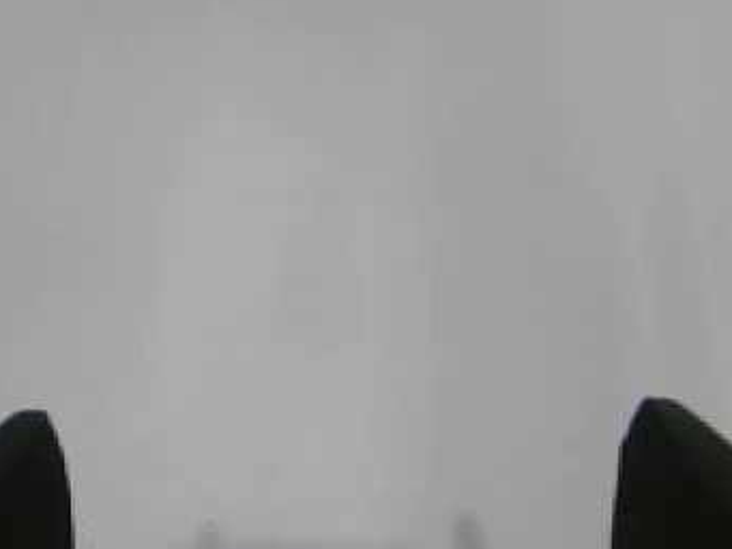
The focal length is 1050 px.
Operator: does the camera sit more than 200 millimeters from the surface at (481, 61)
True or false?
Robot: true
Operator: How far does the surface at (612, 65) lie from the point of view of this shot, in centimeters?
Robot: 37.1 centimeters
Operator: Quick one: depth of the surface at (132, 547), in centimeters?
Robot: 27.5 centimeters
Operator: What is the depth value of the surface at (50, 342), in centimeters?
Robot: 31.0 centimeters
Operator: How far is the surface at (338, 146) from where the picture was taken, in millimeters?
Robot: 352 millimeters
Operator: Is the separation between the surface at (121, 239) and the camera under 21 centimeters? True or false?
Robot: false
